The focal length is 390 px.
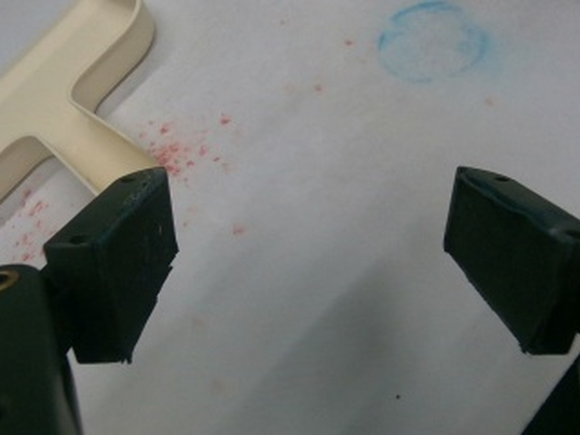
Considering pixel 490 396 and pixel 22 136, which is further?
pixel 22 136

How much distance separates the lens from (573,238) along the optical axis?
0.071 m

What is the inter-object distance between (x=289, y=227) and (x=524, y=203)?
0.086 metres

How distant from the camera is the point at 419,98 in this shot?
16.1 centimetres

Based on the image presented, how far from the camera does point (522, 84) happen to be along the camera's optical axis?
0.496 ft

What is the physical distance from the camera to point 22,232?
190 millimetres

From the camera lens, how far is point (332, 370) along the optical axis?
4.95 inches

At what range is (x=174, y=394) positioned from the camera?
13.6 cm

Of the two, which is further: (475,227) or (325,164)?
(325,164)

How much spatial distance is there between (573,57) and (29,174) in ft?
0.838

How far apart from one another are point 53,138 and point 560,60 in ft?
0.796

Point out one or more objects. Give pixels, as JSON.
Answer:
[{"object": "faint blue ring", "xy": [434, 40]}]

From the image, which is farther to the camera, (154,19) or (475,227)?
(154,19)

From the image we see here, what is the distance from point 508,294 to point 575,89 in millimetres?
105

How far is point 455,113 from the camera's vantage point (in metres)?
0.154

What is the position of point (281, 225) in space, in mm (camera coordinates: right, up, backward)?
(-3, -3, -153)

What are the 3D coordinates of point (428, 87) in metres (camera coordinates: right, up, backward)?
(0.057, 0.054, -0.162)

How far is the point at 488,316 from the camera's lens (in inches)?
4.74
